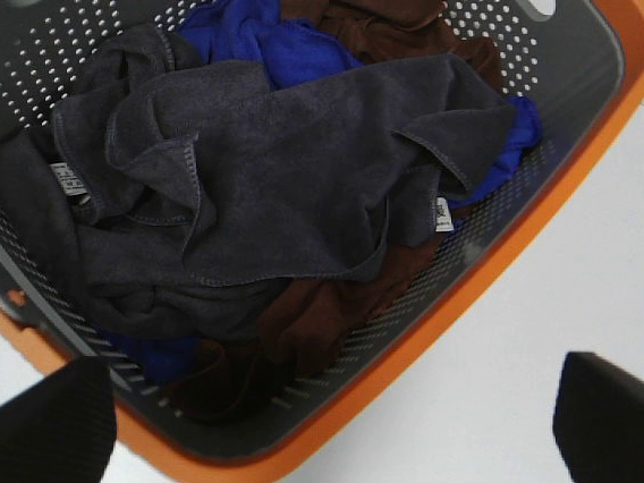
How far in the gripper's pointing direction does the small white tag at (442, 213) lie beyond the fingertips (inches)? 11.2 in
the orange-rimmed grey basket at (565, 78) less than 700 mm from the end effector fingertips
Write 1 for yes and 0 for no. 1
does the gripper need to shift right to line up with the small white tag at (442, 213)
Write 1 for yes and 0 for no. 1
